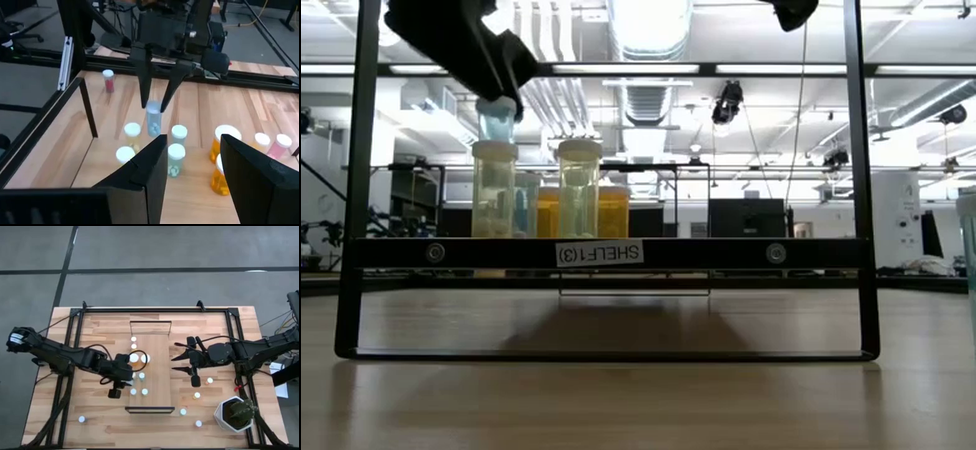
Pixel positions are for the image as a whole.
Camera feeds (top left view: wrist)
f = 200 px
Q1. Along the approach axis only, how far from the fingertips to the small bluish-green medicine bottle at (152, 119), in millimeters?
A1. Roughly 198 mm.

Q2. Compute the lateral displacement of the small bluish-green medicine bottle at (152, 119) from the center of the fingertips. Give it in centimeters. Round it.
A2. Left 5 cm.

